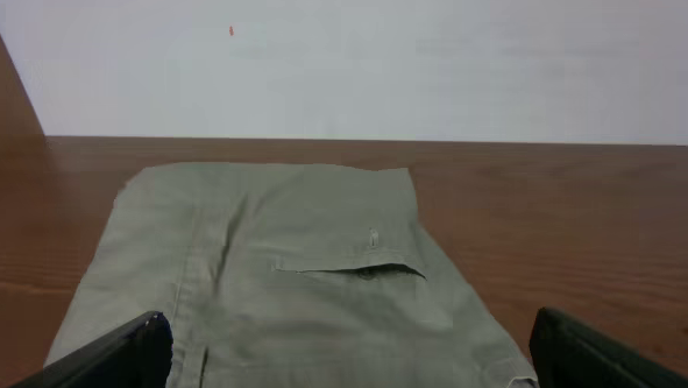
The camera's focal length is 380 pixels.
1. From the camera, how far is the spot at column 161, row 273? (in millimetres)
Approx. 243 mm.
2. From the camera, how far is the spot at column 226, row 77? (in millimetres)
Approx. 587 mm.
3. From the camera, how far is the spot at column 680, row 99? (in millimetres)
Approx. 575 mm.
4. From the camera, how far is the spot at column 666, row 251? (in millimetres)
Approx. 378 mm.
